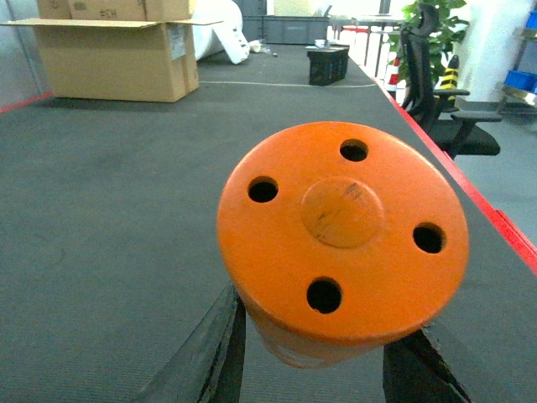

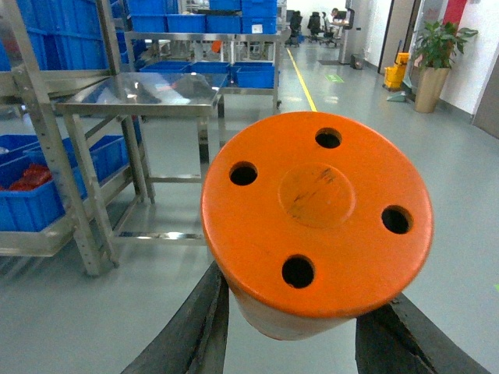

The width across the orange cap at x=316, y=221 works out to 4.7 cm.
